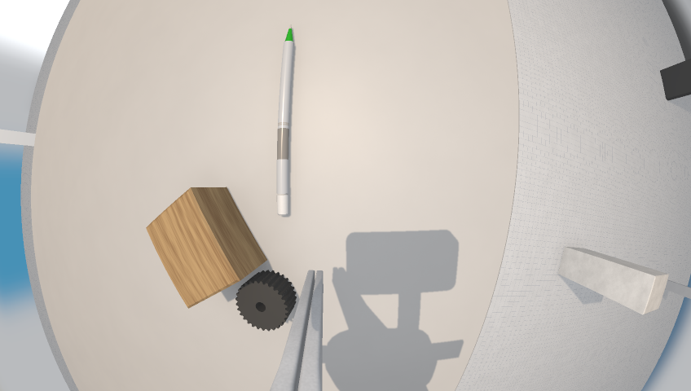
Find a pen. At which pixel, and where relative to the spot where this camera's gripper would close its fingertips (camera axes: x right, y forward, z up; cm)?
(284,125), offset (-2.4, 3.5, 8.3)

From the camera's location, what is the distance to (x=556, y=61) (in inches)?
37.16

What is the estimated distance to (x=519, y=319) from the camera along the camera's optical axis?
39.84 inches

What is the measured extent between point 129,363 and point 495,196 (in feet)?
1.406

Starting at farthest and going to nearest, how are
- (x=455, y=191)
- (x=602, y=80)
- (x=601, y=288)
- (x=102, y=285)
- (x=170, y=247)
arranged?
(x=602, y=80) → (x=601, y=288) → (x=102, y=285) → (x=455, y=191) → (x=170, y=247)

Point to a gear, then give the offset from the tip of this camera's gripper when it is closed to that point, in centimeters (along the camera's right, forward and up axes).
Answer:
(269,294), offset (-3.2, 2.4, -2.0)

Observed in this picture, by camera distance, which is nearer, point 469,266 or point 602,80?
point 469,266

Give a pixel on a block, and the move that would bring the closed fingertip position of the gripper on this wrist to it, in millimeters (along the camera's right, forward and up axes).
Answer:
[204,243], offset (-61, 3, 14)

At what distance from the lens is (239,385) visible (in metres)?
0.171

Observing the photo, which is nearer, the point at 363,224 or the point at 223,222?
the point at 223,222

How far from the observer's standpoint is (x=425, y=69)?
15.2cm

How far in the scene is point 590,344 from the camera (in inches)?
38.16

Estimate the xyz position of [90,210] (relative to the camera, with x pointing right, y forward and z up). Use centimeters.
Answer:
(-28.2, 17.8, -1.7)

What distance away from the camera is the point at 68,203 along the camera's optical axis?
0.599 feet

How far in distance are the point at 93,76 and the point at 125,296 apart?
26.5 cm

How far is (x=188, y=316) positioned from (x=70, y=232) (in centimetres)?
22.6

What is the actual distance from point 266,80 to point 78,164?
0.265 metres

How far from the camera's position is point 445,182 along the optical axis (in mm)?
154

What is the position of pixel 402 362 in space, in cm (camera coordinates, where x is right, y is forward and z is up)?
(4.3, 16.0, -12.6)

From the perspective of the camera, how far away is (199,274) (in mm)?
121
